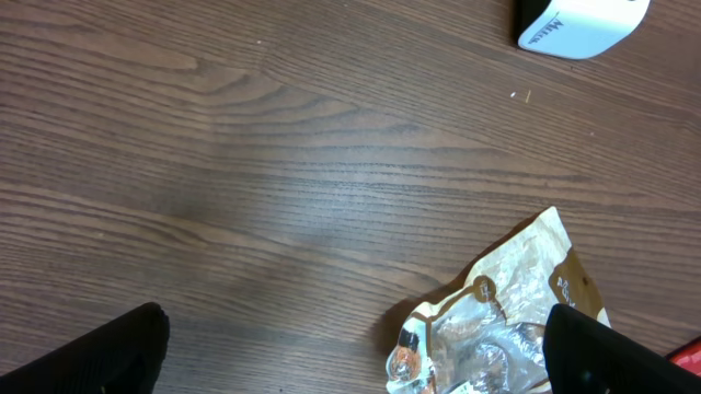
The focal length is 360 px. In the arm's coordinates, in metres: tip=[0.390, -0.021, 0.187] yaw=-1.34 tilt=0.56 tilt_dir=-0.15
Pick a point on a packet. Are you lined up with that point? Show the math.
Packet: at (468, 350)
Spot straight below the gripper: (294, 254)
Error right in the image ≈ 0.143 m
Error up in the image ≈ -0.079 m
Image right, in the arm's axes = (cos(yaw), sin(yaw)) = (cos(-1.34), sin(-1.34)) = (0.229, -0.973)
Image up, in the arm's axes = (-sin(yaw), cos(yaw)) = (0.973, 0.229)
Move = error right × image right + error up × image up = 0.143 × (0.229, -0.973) + (-0.079) × (0.973, 0.229) = (-0.044, -0.157) m
New position = tip + move = (0.390, -0.021) + (-0.044, -0.157) = (0.346, -0.178) m
Length of the move = √((-0.044)² + (-0.157)²) = 0.163 m
Lined up (within 0.02 m)? 0.163 ≥ 0.02, so no
